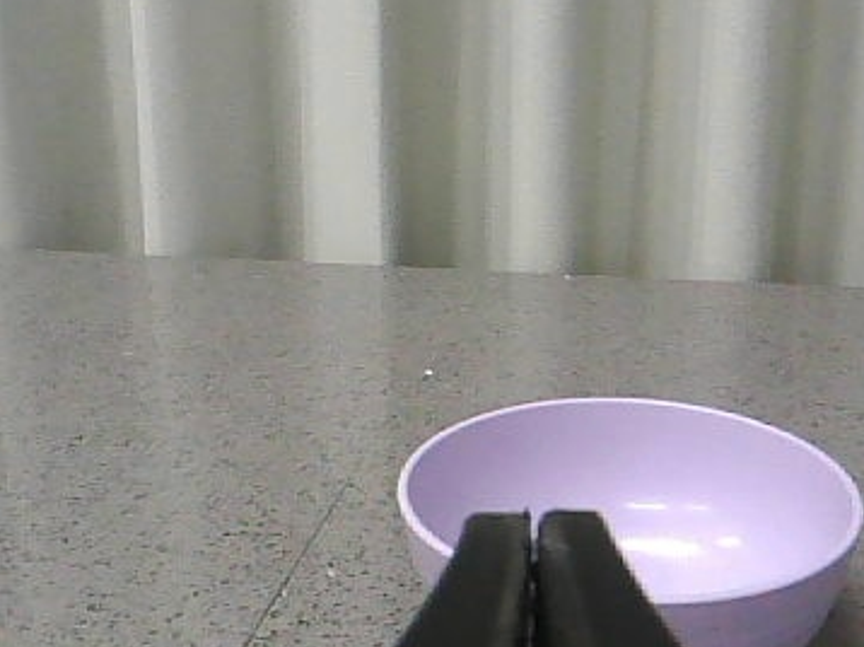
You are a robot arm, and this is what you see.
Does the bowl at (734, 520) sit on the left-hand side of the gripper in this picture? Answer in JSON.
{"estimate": false}
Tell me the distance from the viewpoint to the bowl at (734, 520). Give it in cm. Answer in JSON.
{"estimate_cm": 38.6}
